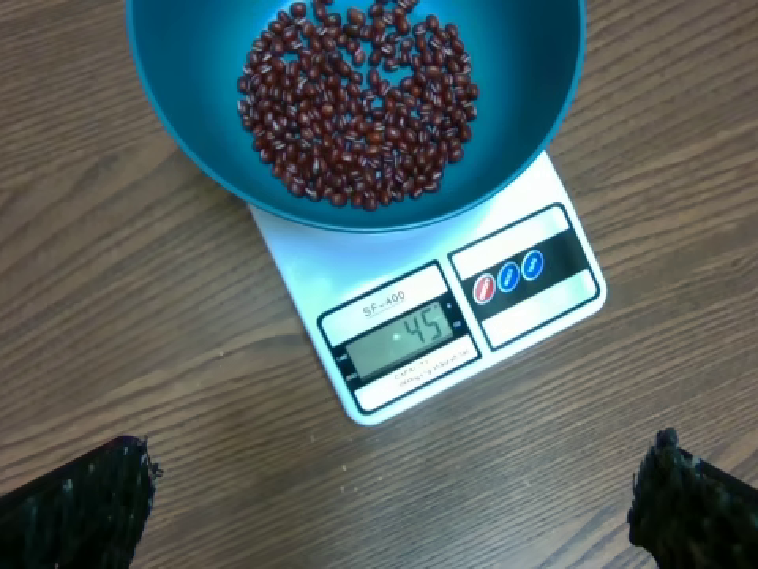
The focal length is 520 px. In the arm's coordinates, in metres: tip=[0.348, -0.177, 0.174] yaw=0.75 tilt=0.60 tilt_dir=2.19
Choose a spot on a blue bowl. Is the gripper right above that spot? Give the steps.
Blue bowl: at (191, 33)
Spot straight below the gripper: (372, 397)
Offset right in the image ≈ -0.080 m
Offset up in the image ≈ 0.154 m
Image right, in the arm's axes = (cos(yaw), sin(yaw)) = (cos(0.75), sin(0.75)) = (0.732, 0.682)
Image up, in the arm's axes = (-sin(yaw), cos(yaw)) = (-0.682, 0.732)
Move = offset right × image right + offset up × image up = -0.080 × (0.732, 0.682) + 0.154 × (-0.682, 0.732) = (-0.164, 0.058) m
Target = tip + move = (0.348, -0.177) + (-0.164, 0.058) = (0.184, -0.119) m
Length of the move = √((-0.164)² + 0.058²) = 0.174 m
Lined up (within 0.02 m)? 0.174 ≥ 0.02, so no
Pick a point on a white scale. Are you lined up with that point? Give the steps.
White scale: at (430, 299)
Spot straight below the gripper: (372, 397)
Offset right in the image ≈ 0.028 m
Offset up in the image ≈ 0.049 m
Image right, in the arm's axes = (cos(yaw), sin(yaw)) = (cos(0.75), sin(0.75)) = (0.732, 0.682)
Image up, in the arm's axes = (-sin(yaw), cos(yaw)) = (-0.682, 0.732)
Move = offset right × image right + offset up × image up = 0.028 × (0.732, 0.682) + 0.049 × (-0.682, 0.732) = (-0.013, 0.055) m
Target = tip + move = (0.348, -0.177) + (-0.013, 0.055) = (0.335, -0.122) m
Length of the move = √((-0.013)² + 0.055²) = 0.057 m
Lined up (within 0.02 m)? 0.057 ≥ 0.02, so no
